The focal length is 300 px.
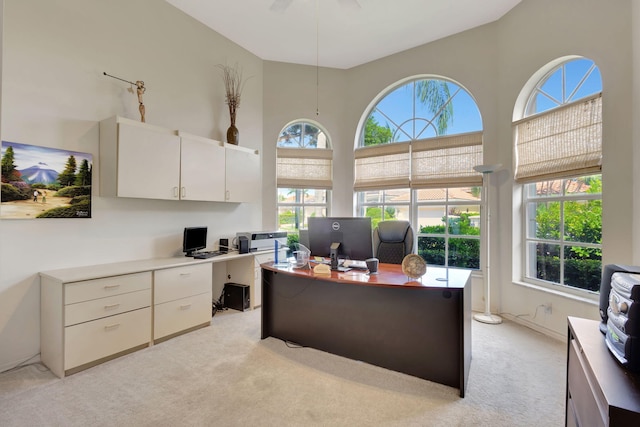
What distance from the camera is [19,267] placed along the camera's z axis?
97.4 inches

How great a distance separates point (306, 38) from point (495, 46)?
2483 mm

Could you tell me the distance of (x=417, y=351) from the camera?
233cm

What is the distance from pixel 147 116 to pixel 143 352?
96.3 inches

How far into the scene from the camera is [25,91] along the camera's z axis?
2.49m

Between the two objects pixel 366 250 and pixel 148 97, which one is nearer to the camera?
pixel 366 250

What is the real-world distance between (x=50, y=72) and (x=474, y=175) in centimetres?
463

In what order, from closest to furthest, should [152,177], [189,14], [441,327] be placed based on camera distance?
1. [441,327]
2. [152,177]
3. [189,14]

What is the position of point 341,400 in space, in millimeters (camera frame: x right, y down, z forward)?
(149, 1294, 2072)

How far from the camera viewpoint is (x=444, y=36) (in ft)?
13.6

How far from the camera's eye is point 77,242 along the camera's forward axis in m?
2.78

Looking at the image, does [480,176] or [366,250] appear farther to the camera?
[480,176]

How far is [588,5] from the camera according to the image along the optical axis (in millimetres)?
2824

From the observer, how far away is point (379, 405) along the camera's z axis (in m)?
2.01

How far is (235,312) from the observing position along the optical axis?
390cm

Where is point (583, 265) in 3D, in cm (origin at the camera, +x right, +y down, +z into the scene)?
(267, 53, 303)

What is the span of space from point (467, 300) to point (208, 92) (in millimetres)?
3873

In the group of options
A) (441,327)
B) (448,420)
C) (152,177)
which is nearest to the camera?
(448,420)

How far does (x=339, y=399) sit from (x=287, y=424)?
42cm

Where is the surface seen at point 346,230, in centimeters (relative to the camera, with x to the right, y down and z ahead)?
(24, 15, 266)

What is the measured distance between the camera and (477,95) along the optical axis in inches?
156

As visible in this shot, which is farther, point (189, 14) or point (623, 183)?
point (189, 14)

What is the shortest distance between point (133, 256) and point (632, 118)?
15.8 ft
